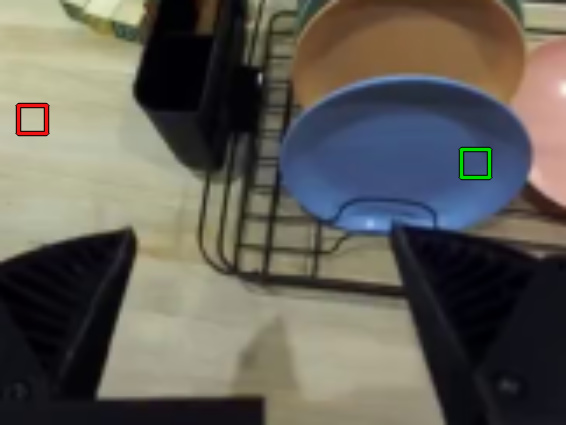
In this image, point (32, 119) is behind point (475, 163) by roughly eleven centimetres.
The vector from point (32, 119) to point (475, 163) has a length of forty centimetres.
